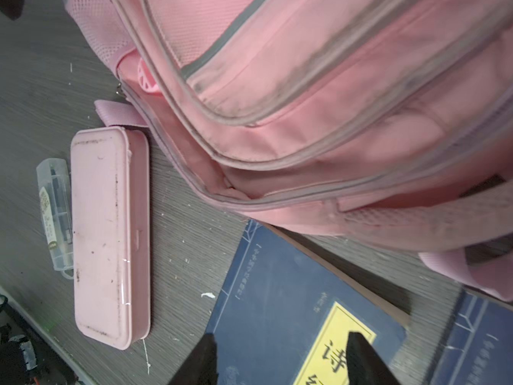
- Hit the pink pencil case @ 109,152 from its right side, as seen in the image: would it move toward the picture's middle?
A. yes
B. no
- B
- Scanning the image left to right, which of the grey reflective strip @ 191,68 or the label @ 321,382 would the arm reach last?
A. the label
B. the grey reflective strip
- A
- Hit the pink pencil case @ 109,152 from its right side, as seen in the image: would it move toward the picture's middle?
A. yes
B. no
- B
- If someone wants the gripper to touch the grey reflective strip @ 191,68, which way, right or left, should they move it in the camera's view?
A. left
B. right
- A
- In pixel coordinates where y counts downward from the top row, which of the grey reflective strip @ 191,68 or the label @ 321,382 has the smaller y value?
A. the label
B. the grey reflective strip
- B
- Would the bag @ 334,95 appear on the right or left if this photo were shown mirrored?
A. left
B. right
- A
